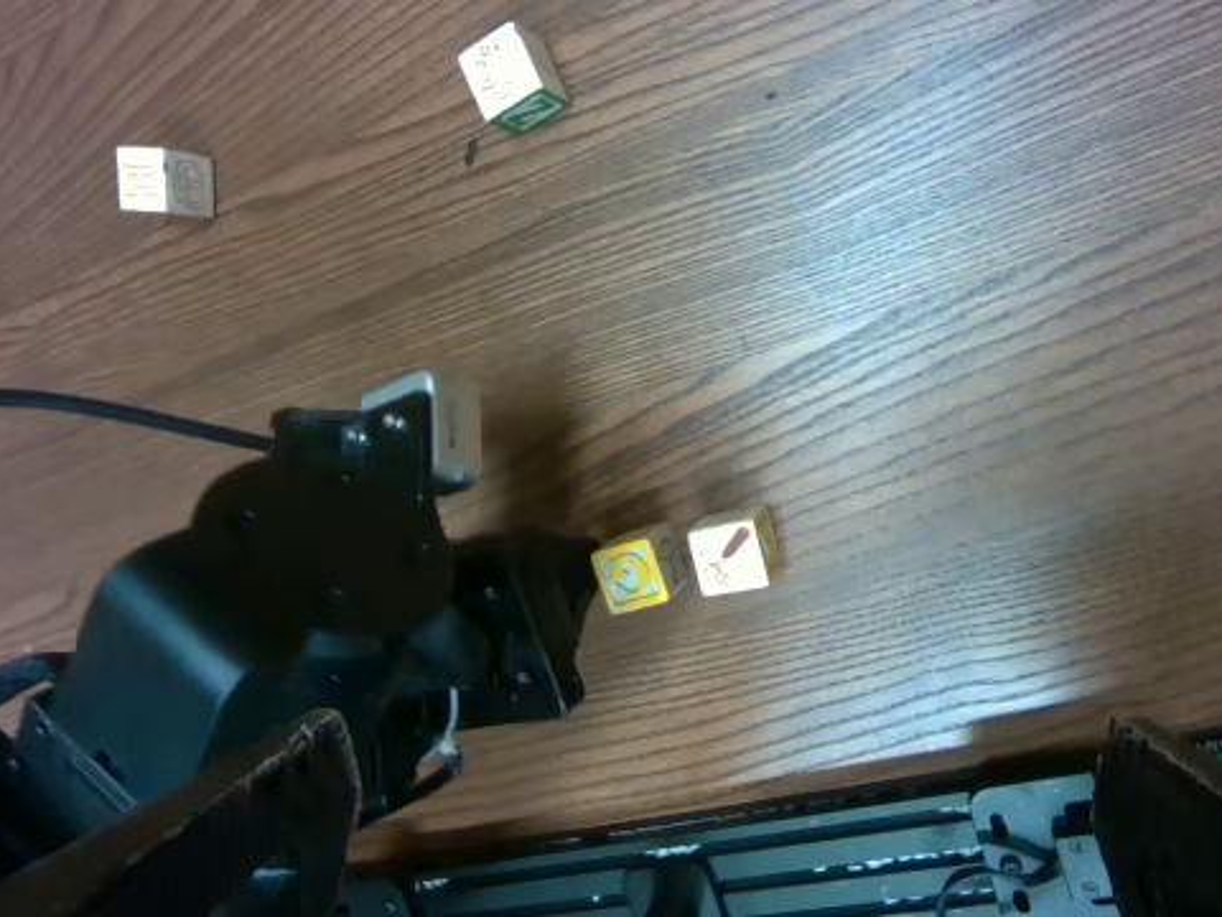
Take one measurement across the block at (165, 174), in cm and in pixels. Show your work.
True span ≈ 3.1 cm
Opposite edges: (162, 213), (168, 150)
Span in the image = √((168 − 162)² + (213 − 150)²) = 63 px
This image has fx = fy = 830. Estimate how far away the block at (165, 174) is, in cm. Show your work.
Depth = focal length × true span / span in the image = 830 × 3.1 / 63 = 40.8 cm
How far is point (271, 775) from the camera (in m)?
0.078
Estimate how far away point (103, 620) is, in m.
0.167
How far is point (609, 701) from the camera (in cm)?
41.5
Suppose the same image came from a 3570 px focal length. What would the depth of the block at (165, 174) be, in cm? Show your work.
Depth = focal length × true span / span in the image = 3570 × 3.1 / 63 = 175.7 cm
